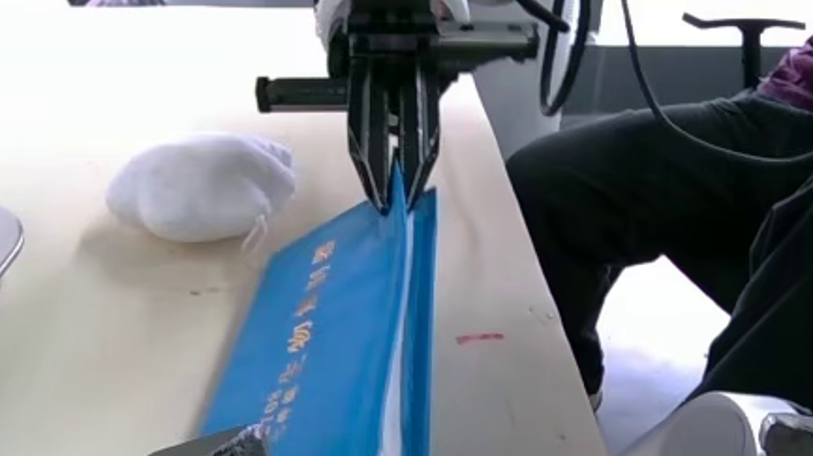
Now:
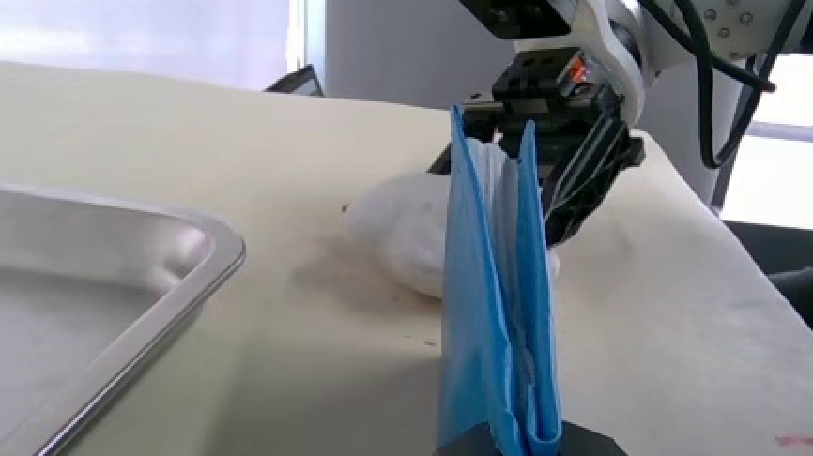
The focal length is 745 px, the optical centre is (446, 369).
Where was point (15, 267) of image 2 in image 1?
out of view
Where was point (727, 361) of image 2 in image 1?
[442, 271]
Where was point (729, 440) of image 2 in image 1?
hidden
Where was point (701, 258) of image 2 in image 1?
[452, 165]
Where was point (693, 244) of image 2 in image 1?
[449, 151]
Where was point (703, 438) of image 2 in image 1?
hidden
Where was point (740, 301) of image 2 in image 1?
[472, 208]
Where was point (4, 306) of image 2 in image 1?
out of view
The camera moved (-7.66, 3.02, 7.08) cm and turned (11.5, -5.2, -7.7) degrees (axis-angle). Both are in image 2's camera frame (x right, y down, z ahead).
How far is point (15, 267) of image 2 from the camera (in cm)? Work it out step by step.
Same point in image 1: out of view, so can't triangulate
Depth by eye ~ 30.5 cm
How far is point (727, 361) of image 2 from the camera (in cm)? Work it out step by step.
Same point in image 1: (442, 271)
Lens distortion: small
Corrected for the turn = (442, 271) rotated by (-11.5, 5.2, 7.7) degrees = (513, 426)
Shift in x = 513 - 727 = -214 px
Pixels from centre = 513 - 446 = 67 px
Depth = (focal length * move right - pixels from centre * move ahead) / shift = (745 * (-7.66) - 67 * 7.08) / (-214) = (-5706.7 - 474.36) / (-214) = -6181.06 / (-214) = 28.9 cm
